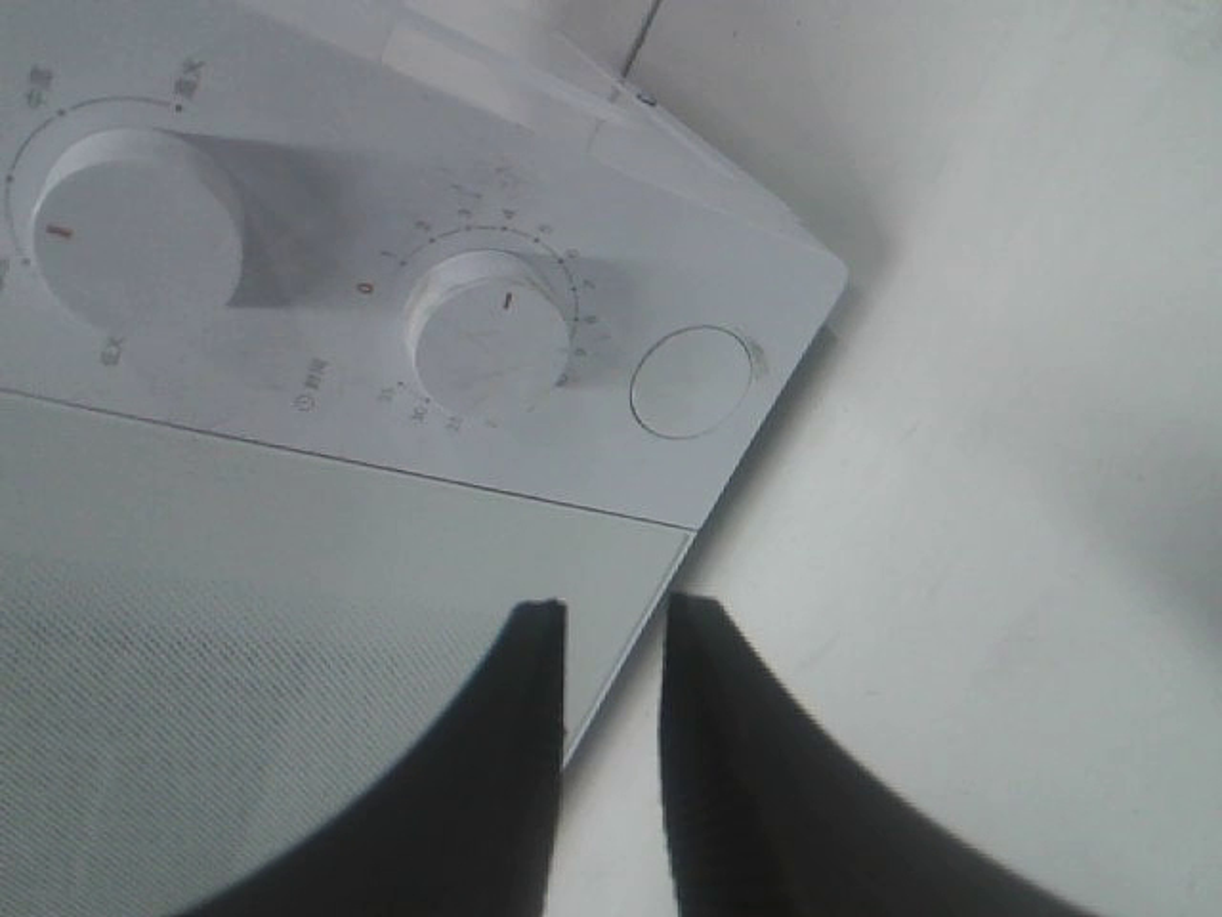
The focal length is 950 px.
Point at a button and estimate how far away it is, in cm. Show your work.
Pixel: (692, 379)
Edge pixels: (645, 427), (737, 335)
Apparent span = sqrt((737 - 645)^2 + (427 - 335)^2) = 130 px
True span ≈ 3.5 cm
Depth = focal length * true span / apparent span = 950 * 3.5 / 130 = 25.6 cm
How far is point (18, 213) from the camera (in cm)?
18.7
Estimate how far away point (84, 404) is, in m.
0.212
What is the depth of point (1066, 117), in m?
0.231
